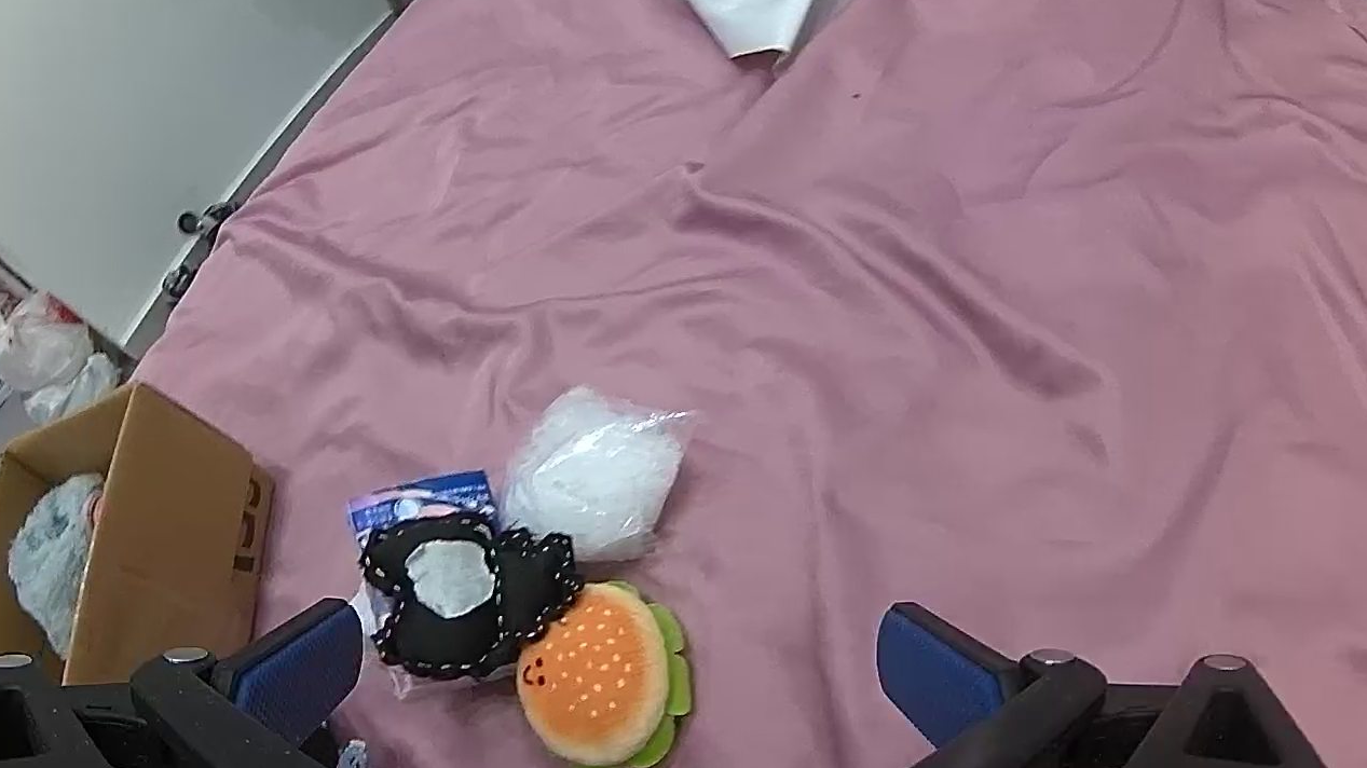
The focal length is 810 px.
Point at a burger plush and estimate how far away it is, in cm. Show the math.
Location: (605, 672)
Edge pixels: (552, 623), (673, 742)
Span in the image = sqrt((673 - 552)**2 + (742 - 623)**2) = 170 px
Physical span ~ 5.2 cm
Depth = focal length * physical span / span in the image = 810 * 5.2 / 170 = 24.8 cm
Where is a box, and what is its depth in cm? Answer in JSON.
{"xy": [163, 543], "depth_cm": 29.8}
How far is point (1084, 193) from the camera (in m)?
0.26
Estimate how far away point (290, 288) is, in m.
0.44
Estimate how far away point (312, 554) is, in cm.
34.1
